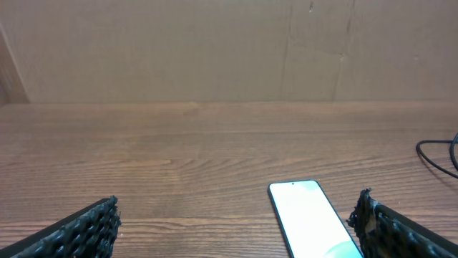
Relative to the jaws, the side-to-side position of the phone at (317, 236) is 10.1 cm to the right.
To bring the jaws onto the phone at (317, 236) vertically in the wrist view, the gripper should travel 15.4 cm down.
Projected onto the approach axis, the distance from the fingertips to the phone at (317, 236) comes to 11.2 cm.
